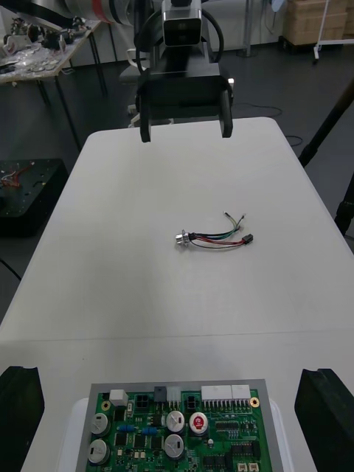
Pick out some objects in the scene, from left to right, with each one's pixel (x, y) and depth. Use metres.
- wire harness connector: [216, 241]; 0.662 m
- green circuit board: [235, 439]; 0.275 m
- cardboard box: [296, 37]; 3.943 m
- cardboard box: [311, 23]; 3.824 m
- white metal stand: [318, 46]; 3.892 m

